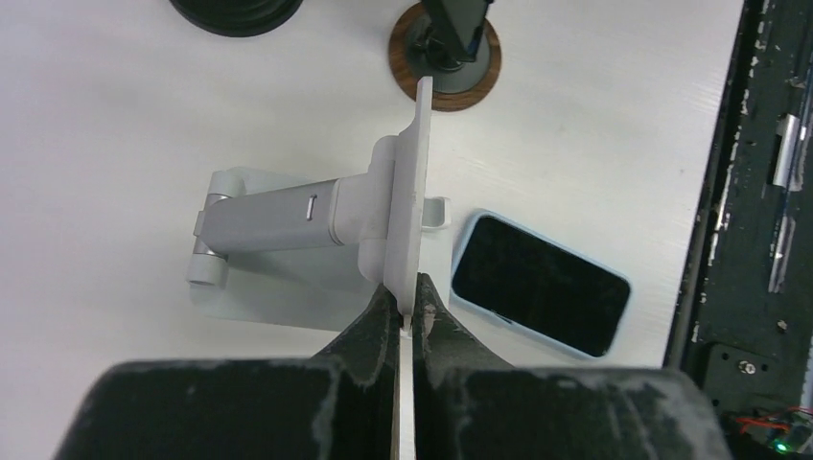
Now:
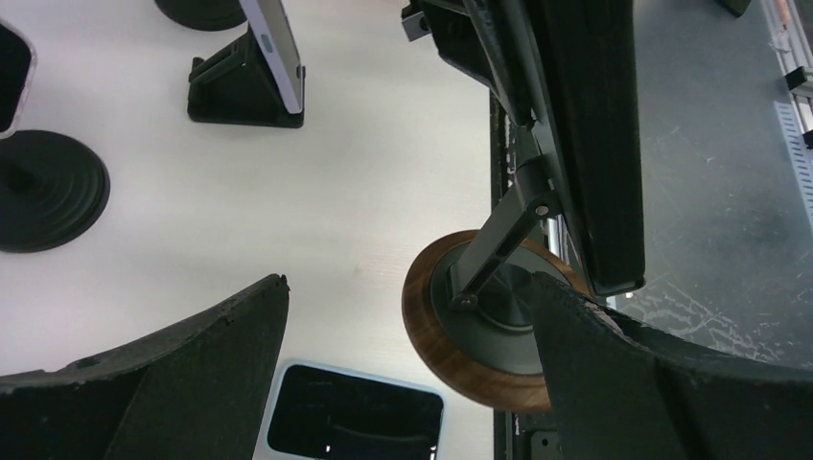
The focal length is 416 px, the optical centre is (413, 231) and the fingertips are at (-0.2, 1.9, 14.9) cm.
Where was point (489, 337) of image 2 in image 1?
out of view
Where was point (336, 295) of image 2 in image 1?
[535, 152]
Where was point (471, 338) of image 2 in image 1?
out of view
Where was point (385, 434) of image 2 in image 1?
[567, 308]
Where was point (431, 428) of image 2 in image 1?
[613, 313]
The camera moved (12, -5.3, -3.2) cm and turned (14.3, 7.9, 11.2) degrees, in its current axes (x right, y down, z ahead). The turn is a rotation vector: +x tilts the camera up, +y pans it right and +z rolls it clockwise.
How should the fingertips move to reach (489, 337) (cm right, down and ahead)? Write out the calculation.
In image 1: out of view, so can't triangulate
Depth ≈ 17.4 cm
Right of the camera = (x - centre x) * depth / focal length = (489 - 413) * 17.4 / 416 = 3.2 cm
Down from the camera = (y - centre y) * depth / focal length = (337 - 231) * 17.4 / 416 = 4.4 cm
From the fingertips = (right, down, depth) - fingertips = (3.2, 4.4, 17.4) - (-0.2, 1.9, 14.9) = (3.4, 2.5, 2.5) cm
Would the fingertips close on that exact spot? no
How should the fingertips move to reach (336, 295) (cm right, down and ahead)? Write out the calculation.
In image 1: (535, 152)
Lens distortion: small
With the camera's turn undone = (535, 152) rotated by (-14.3, -7.9, -11.2) degrees = (466, 241)
Disparity in x = 466 - 336 = 130 px
Pixels from centre = 466 - 413 = 53 px
Depth = (focal length * move right - pixels from centre * move ahead) / disparity = (416 * 12 - 53 * (-3.2)) / 130 = (4992 - (-169.6)) / 130 = 5161.6 / 130 = 39.7 cm
Right of the camera = (x - centre x) * depth / focal length = (336 - 413) * 39.7 / 416 = -7.3 cm
Down from the camera = (y - centre y) * depth / focal length = (295 - 231) * 39.7 / 416 = 6.1 cm
From the fingertips = (right, down, depth) - fingertips = (-7.3, 6.1, 39.7) - (-0.2, 1.9, 14.9) = (-7.1, 4.2, 24.8) cm
Would the fingertips close on that exact spot? no
